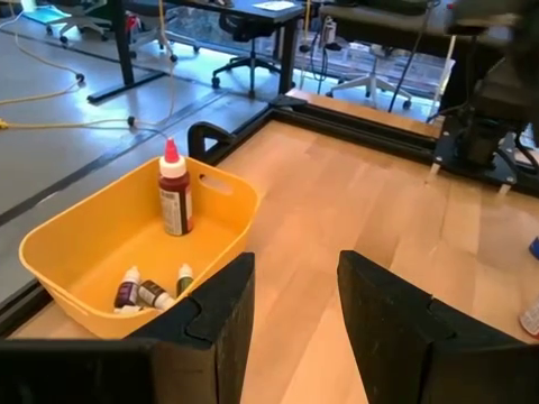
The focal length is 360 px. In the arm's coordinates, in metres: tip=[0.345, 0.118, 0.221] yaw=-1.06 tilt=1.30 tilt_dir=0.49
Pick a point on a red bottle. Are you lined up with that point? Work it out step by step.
Red bottle: pixel (172, 201)
Where the gripper would land if lowered vertically: below the image
Gap right in the image ~ -0.103 m
Gap up in the image ~ 0.256 m
Image right, in the arm's axes = (cos(yaw), sin(yaw)) = (cos(-1.06), sin(-1.06)) = (0.489, -0.872)
Image up, in the arm's axes = (-sin(yaw), cos(yaw)) = (0.872, 0.489)
Move = gap right * image right + gap up * image up = -0.103 * (0.489, -0.872) + 0.256 * (0.872, 0.489) = (0.173, 0.215) m
Target = tip + move = (0.345, 0.118) + (0.173, 0.215) = (0.518, 0.333) m
Distance to move = sqrt(0.173**2 + 0.215**2) = 0.276 m
Lined up (within 0.02 m)? 0.276 >= 0.02, so no
